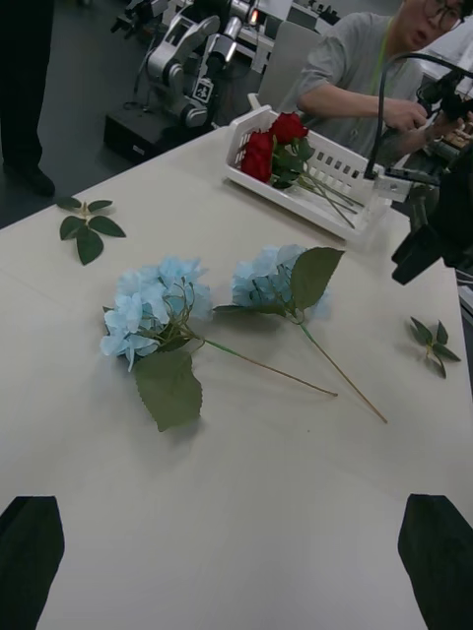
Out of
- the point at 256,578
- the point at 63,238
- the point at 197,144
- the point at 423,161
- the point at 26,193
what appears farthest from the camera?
the point at 423,161

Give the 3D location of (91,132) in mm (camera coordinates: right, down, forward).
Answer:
(-895, -1146, 2398)

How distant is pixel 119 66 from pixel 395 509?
13.359 feet

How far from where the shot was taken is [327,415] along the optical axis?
487 millimetres

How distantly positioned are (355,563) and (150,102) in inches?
114.34

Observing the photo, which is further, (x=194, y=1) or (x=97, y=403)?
(x=194, y=1)

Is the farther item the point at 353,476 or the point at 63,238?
the point at 63,238

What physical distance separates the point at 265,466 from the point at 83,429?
19.0 centimetres

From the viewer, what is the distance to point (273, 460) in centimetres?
41.8

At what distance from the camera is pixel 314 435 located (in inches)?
18.05

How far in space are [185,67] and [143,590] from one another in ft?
8.334

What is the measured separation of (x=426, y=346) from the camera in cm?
66.9

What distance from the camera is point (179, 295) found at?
0.454m

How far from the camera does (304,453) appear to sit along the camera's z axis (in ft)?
1.436

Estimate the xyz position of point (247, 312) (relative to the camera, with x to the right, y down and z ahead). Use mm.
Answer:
(20, -4, 572)

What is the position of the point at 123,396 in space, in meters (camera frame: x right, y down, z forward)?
(-0.118, 0.087, 0.411)

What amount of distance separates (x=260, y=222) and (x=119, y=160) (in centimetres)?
181.4

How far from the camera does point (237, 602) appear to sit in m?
0.316

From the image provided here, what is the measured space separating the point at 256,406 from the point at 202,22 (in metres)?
2.256

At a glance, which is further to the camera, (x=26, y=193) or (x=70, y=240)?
(x=26, y=193)

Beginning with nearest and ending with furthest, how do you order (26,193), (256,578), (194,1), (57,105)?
(256,578) < (26,193) < (194,1) < (57,105)

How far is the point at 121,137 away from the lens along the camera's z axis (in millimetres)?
2248

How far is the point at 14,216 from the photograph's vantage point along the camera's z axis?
1.657 metres
